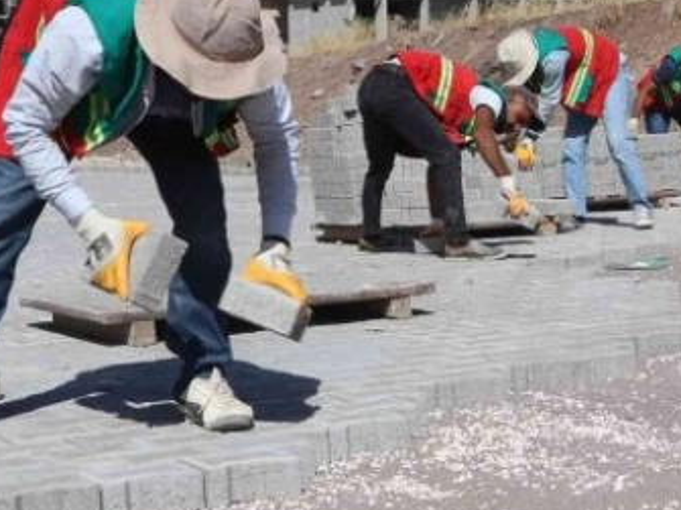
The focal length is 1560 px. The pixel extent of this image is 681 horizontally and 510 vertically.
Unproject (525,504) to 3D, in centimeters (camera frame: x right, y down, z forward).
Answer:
(53, 72, 451)

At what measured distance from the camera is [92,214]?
477cm

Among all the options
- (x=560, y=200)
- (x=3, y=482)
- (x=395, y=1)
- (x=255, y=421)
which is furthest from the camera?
(x=395, y=1)

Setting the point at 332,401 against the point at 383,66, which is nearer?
the point at 332,401

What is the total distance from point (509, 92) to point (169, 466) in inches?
232

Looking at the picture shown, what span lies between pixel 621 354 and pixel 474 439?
1.41m

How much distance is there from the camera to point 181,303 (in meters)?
5.25

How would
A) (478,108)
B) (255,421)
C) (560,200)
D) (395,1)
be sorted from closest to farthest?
(255,421), (478,108), (560,200), (395,1)

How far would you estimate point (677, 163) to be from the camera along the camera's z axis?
1474 centimetres

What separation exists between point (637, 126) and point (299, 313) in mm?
12873

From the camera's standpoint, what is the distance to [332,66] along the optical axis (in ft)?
120

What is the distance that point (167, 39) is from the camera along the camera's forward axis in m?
4.66

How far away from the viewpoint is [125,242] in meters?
4.67

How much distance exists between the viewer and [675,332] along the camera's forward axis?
6.99 meters

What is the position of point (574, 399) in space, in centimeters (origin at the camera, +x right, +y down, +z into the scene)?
(90, 56, 600)

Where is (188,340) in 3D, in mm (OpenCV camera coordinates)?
(-512, 287, 5311)

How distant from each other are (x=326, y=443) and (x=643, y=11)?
88.1ft

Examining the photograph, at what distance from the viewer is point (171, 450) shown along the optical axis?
494 cm

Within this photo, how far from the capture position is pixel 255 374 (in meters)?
6.31

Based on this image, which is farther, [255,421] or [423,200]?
[423,200]

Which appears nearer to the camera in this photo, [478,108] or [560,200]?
[478,108]

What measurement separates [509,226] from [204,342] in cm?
684

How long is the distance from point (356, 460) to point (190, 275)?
2.71 feet
